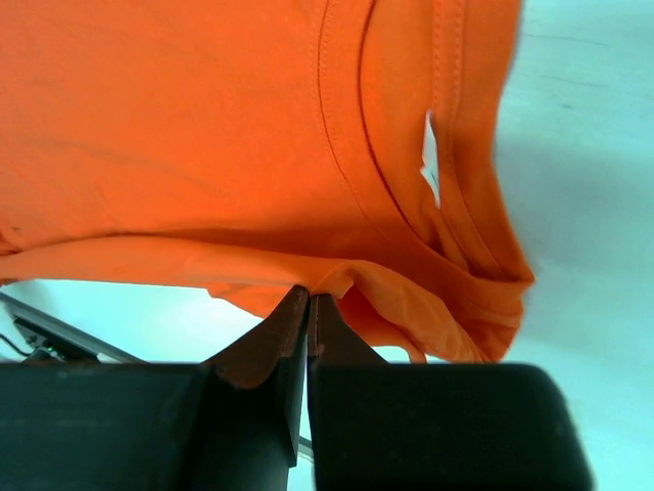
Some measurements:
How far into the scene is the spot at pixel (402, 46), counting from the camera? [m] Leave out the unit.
0.167

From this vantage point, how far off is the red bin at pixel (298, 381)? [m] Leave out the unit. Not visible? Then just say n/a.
n/a

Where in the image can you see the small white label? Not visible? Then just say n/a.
(430, 152)

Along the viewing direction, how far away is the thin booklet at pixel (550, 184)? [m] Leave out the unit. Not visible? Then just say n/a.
n/a

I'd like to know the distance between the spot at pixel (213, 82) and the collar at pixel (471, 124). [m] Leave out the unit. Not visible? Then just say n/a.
0.140

